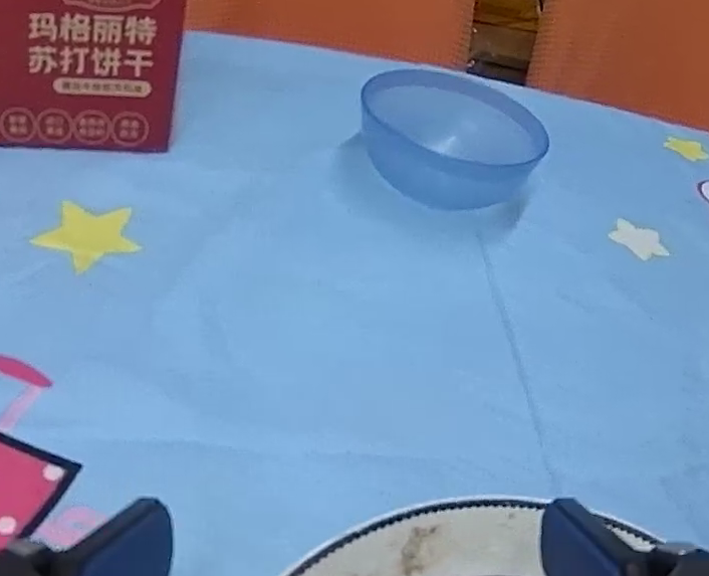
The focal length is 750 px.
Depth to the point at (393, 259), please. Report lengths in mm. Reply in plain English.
Measured from the camera, the point at (393, 259) is 344 millimeters away.
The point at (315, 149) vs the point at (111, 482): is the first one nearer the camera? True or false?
false
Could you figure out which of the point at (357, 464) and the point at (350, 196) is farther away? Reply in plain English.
Of the point at (357, 464) and the point at (350, 196), the more remote from the camera is the point at (350, 196).
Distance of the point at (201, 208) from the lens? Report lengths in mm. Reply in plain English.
The range from the camera to the point at (201, 208) is 346 millimeters.
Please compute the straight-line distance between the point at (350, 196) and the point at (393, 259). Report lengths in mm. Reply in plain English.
The estimated distance from the point at (393, 259) to the point at (350, 196) is 51 millimeters.
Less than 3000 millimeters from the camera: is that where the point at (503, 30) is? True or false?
true
